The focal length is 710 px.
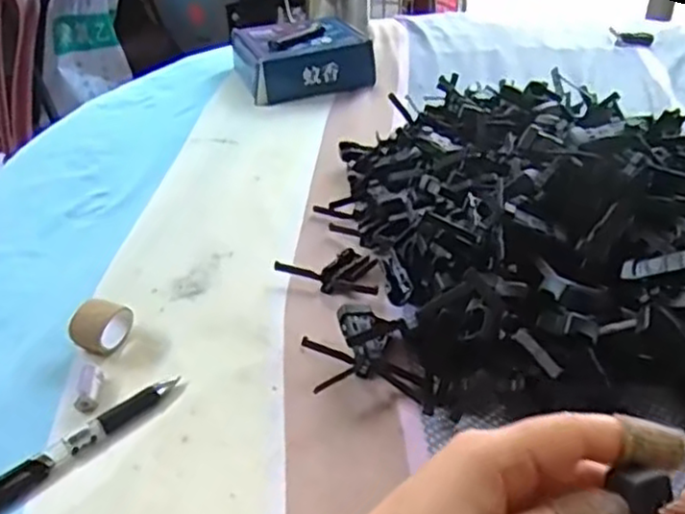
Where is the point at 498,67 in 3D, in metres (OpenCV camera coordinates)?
(0.201, -0.244, 0.920)

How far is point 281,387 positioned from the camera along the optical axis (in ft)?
1.480

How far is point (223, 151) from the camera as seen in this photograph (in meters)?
0.728

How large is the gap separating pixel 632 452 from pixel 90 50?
8.521ft

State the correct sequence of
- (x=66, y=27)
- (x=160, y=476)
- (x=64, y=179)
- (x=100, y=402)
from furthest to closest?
(x=66, y=27) → (x=64, y=179) → (x=100, y=402) → (x=160, y=476)

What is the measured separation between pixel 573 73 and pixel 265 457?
69.5cm

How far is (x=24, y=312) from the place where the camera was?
20.76 inches

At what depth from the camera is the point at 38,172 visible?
0.687 meters

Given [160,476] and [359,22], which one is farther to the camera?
[359,22]

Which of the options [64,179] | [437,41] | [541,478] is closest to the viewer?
[541,478]

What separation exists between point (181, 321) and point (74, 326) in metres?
0.073

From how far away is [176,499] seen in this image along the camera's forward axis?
0.389 m

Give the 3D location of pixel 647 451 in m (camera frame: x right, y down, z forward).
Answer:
(0.105, 0.067, 0.248)

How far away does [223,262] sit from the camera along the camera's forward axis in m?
0.570

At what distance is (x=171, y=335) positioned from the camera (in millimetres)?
499

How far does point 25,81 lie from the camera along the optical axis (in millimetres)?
1555

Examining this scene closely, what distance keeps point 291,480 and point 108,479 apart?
0.104m

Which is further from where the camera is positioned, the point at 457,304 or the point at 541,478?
the point at 457,304

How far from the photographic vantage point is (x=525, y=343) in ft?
1.306

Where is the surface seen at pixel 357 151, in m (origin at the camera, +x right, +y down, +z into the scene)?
(0.015, -0.102, 0.690)

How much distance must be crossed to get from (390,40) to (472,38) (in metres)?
0.115

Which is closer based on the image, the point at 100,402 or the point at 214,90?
the point at 100,402

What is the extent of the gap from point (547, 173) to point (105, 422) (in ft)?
1.061
